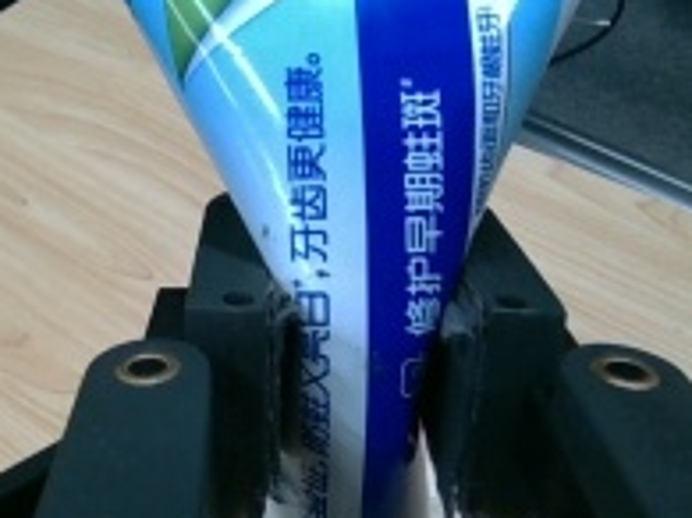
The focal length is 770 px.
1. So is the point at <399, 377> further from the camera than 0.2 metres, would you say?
no
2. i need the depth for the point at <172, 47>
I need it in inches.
The depth is 3.0 inches.
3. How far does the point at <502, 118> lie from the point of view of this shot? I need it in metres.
Maybe 0.080 metres.
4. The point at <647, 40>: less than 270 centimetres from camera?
yes
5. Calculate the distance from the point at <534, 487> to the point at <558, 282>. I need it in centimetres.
The distance is about 28.7 centimetres.
